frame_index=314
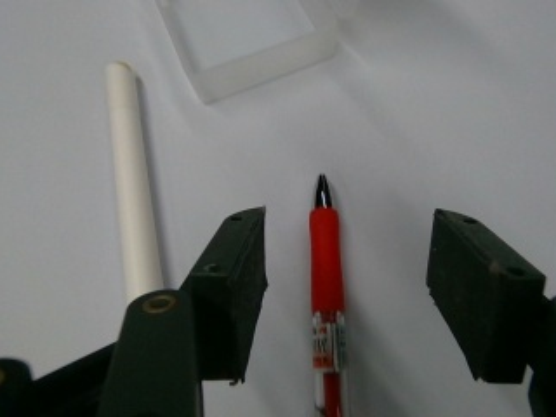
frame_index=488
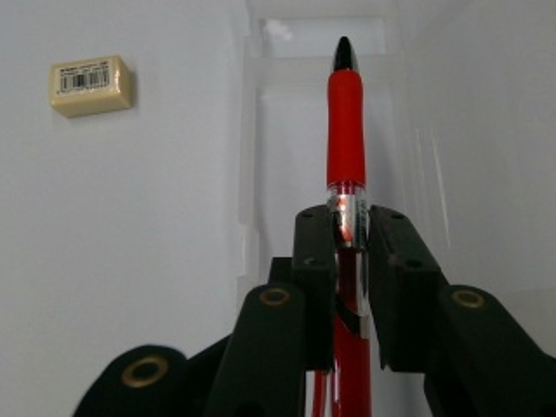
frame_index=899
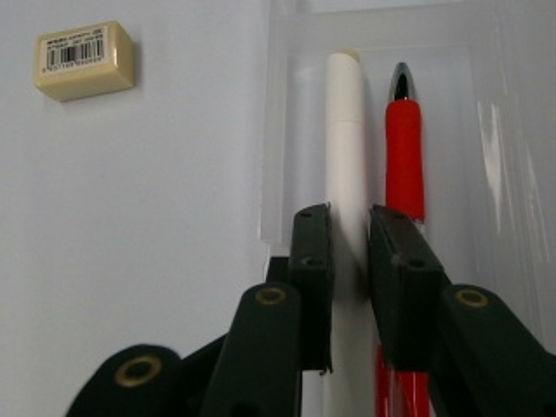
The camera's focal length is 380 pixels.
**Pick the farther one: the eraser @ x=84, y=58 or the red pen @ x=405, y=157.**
the eraser

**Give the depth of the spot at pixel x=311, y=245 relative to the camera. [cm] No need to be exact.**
8 cm

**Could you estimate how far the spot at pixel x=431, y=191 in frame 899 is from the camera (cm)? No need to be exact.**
12 cm

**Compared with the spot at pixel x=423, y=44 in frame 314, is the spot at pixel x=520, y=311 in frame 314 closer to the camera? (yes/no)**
yes

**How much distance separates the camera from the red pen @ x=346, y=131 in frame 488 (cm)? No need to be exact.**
10 cm

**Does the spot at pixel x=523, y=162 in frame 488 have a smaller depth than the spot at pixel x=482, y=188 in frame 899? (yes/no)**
no

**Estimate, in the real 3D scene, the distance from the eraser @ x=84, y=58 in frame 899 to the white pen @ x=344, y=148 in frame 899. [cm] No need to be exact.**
11 cm

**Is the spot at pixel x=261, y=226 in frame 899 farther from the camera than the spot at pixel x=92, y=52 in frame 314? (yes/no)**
no

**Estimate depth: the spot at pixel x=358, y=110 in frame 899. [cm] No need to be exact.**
10 cm

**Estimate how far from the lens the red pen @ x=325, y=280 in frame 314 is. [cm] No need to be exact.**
14 cm

